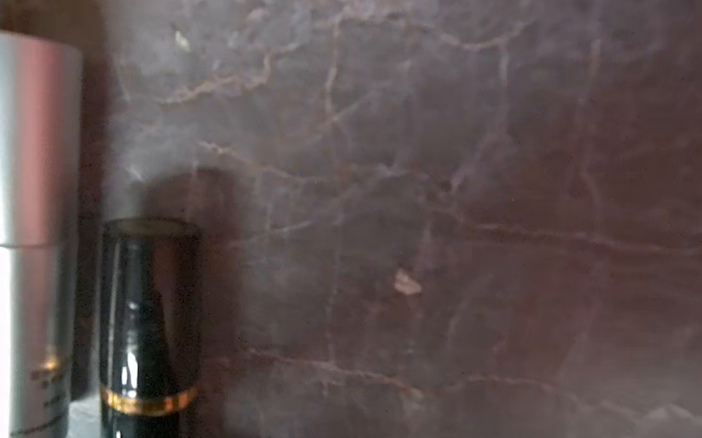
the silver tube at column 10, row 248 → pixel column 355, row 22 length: 74 millimetres.
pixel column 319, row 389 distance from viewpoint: 108 millimetres.
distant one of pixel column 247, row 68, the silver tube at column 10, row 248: Pixel column 247, row 68.
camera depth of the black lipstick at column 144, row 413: 85 millimetres.
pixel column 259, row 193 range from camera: 100 millimetres.
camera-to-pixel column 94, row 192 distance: 95 millimetres.
